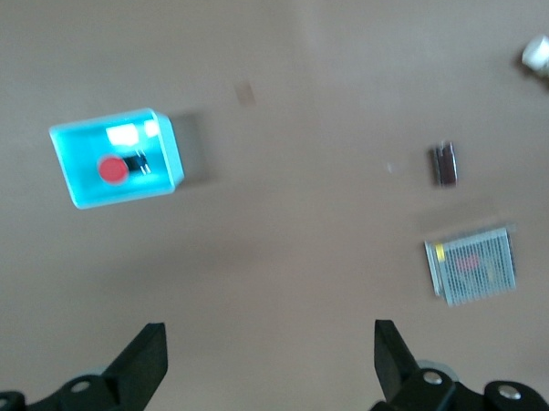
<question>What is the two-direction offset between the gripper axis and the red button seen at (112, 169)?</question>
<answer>232 millimetres to the left and 72 millimetres up.</answer>
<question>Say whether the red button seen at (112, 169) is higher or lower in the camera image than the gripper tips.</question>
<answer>Higher.</answer>
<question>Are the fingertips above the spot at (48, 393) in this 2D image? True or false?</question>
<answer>True.</answer>
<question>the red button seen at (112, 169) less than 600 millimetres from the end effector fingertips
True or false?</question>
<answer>True.</answer>
